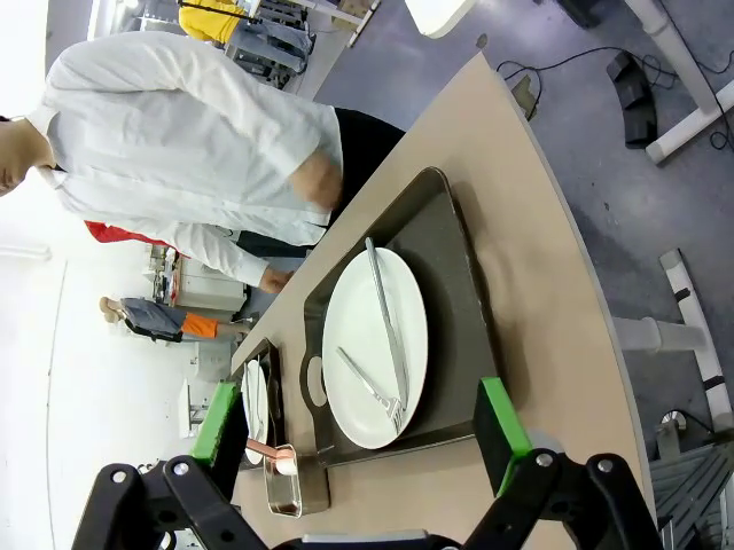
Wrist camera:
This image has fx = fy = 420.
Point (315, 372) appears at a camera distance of 716 millimetres.
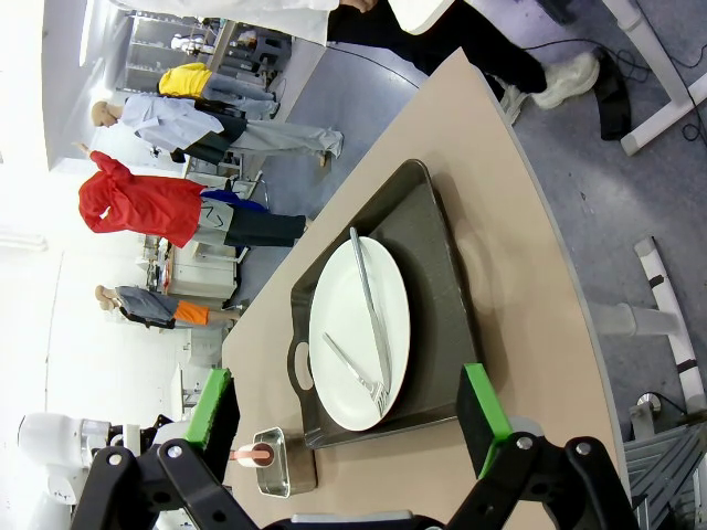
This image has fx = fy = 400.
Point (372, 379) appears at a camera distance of 495 millimetres.
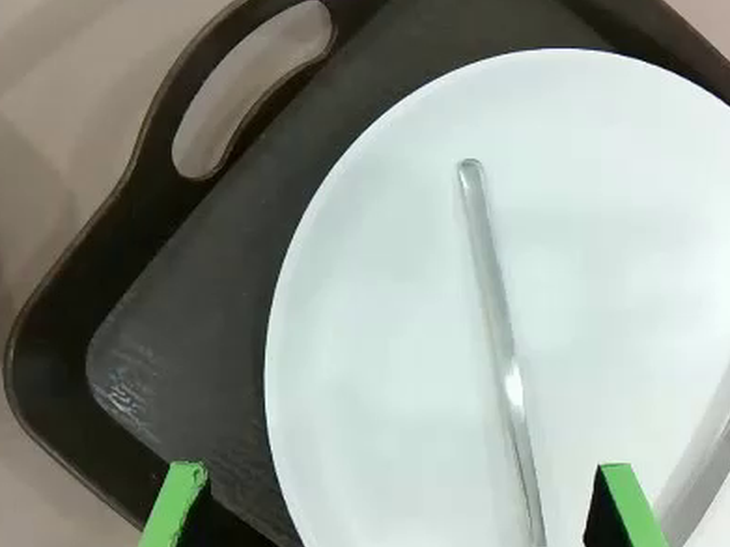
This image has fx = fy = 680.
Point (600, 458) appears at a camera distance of 238 millimetres.
